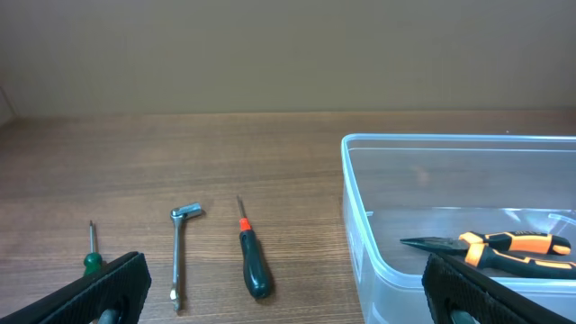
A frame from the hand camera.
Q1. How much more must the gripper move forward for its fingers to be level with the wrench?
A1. That'd be 217 millimetres.

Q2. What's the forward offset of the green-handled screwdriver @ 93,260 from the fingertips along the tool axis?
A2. The green-handled screwdriver @ 93,260 is 141 millimetres ahead.

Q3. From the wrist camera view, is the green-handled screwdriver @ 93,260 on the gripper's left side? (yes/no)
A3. Yes.

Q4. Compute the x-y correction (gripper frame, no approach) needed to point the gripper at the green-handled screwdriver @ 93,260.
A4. Shift 192 millimetres to the left and 138 millimetres down.

